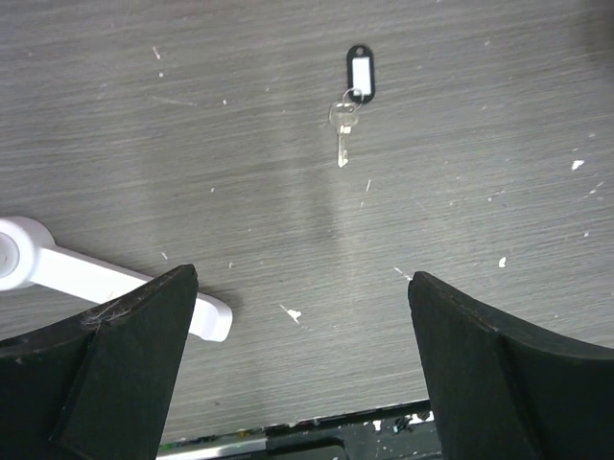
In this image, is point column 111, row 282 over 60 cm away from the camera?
No

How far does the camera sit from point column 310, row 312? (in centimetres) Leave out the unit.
32.7

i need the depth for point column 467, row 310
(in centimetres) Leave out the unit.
9.9

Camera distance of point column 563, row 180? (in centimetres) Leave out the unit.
32.4

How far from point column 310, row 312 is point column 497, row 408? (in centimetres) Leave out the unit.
25.1

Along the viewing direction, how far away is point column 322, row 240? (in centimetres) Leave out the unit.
32.2

